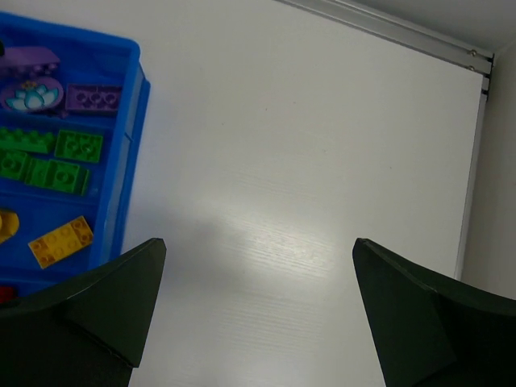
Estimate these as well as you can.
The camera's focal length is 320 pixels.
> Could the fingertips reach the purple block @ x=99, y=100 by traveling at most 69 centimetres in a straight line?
yes
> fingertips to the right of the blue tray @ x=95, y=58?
yes
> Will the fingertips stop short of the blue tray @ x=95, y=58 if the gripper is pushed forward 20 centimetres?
yes
